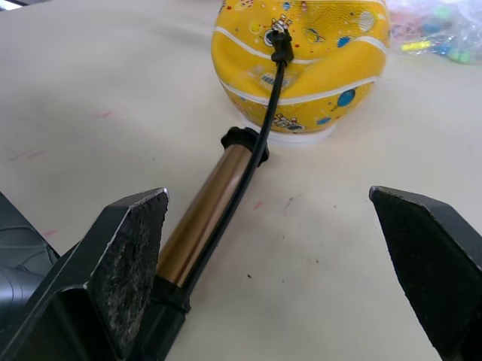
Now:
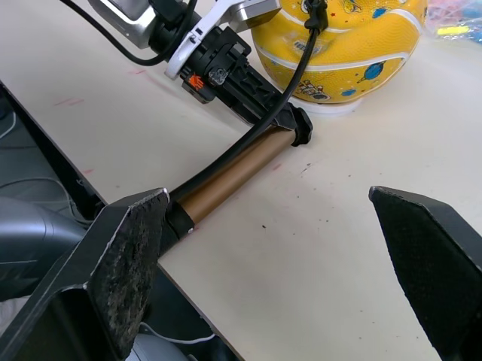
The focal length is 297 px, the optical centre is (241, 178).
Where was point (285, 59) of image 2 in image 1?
[254, 94]
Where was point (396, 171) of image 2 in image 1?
hidden
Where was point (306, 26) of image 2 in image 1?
[273, 60]
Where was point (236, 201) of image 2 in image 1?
[217, 252]
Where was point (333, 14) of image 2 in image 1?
[297, 46]
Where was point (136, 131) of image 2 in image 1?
[103, 182]
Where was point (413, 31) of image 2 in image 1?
[380, 55]
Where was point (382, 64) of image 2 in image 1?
[354, 90]
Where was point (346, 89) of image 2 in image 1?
[321, 118]
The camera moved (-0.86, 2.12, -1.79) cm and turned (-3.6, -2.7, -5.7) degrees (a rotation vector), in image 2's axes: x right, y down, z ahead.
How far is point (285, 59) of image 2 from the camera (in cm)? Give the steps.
Match in image 1: (254, 94)
Lens distortion: small
Without the rotation = (254, 94) rotated by (3.6, 2.7, 5.7) degrees = (278, 76)
Shift in y = 76 - 59 = 17 px
Pixels from centre = 76 - 178 = -102 px
Depth = (focal length * move down - pixels from centre * move ahead) / shift = (297 * 2.12 - (-102) * (-1.79)) / 17 = (629.64 - 182.58) / 17 = 447.06 / 17 = 26.3 cm
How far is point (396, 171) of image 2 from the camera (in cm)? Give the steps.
Match in image 1: hidden, so can't triangulate
Depth by eye: about 27.5 cm
